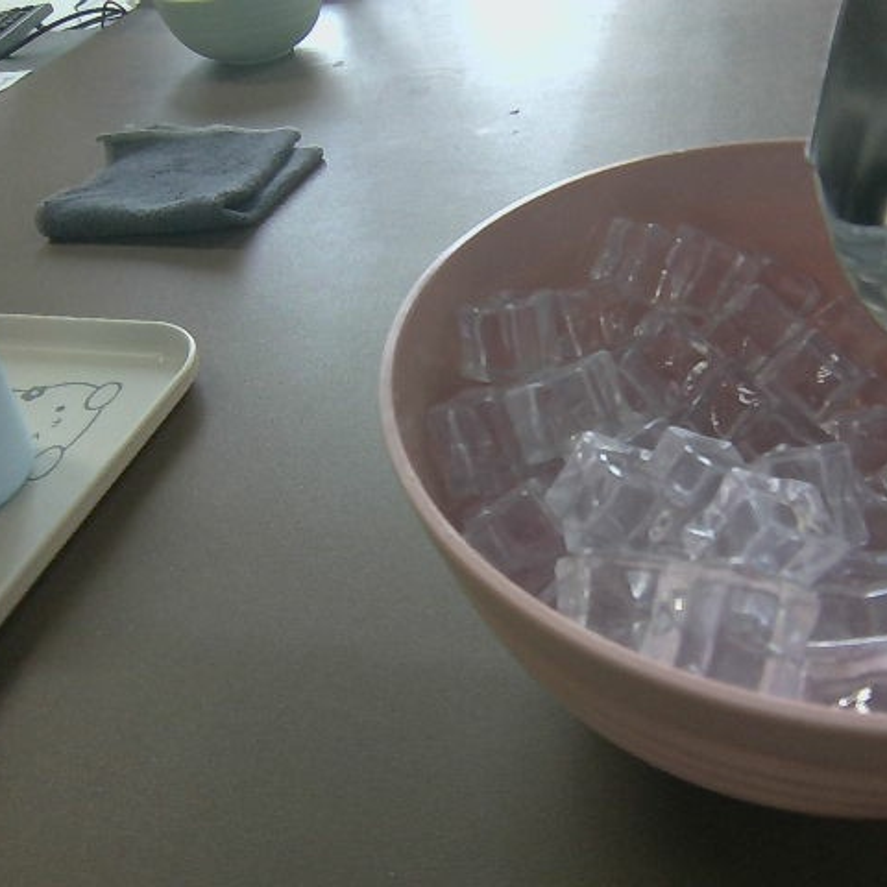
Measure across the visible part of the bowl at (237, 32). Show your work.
Physical size ≈ 10.3 cm
Edge pixels: (172, 32), (309, 32)
Apparent size = 309 - 172 = 137 px
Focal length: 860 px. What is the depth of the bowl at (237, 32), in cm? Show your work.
Depth = focal length * physical size / apparent size = 860 * 10.3 / 137 = 64.7 cm
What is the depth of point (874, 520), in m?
0.208
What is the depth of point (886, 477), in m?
0.226
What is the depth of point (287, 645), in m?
0.260
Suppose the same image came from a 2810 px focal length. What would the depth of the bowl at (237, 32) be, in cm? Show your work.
Depth = focal length * physical size / apparent size = 2810 * 10.3 / 137 = 211.3 cm
